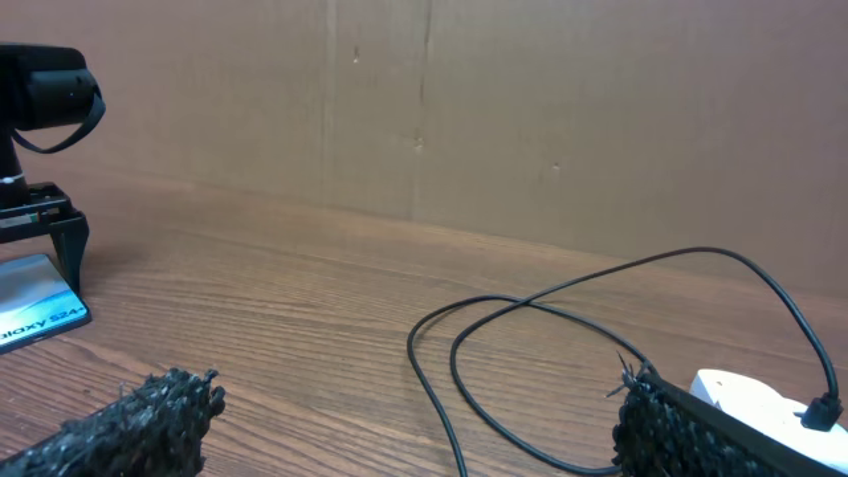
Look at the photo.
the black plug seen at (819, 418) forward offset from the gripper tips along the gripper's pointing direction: 12.5 centimeters.
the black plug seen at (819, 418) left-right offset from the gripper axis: Right: 24.7 centimeters.
